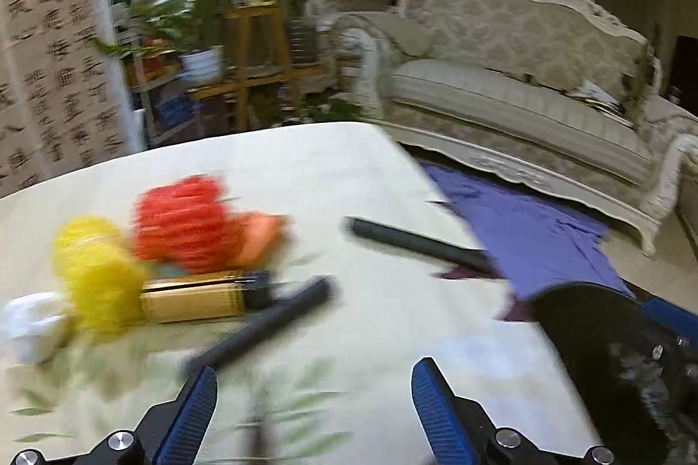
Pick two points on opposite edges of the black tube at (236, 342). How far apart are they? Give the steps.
Actual size ≈ 9.4 cm
Edge pixels: (182, 377), (334, 281)
Size in the image = √((334 − 182)² + (377 − 281)²) = 180 px
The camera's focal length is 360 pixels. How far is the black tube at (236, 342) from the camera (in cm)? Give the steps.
Distance from the camera = focal length × actual size / size in the image = 360 × 9.4 / 180 = 18.8 cm
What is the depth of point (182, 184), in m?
0.186
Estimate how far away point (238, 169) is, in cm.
31.2
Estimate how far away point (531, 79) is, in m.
1.201
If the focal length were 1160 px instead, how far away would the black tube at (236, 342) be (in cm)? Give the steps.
Distance from the camera = focal length × actual size / size in the image = 1160 × 9.4 / 180 = 60.6 cm
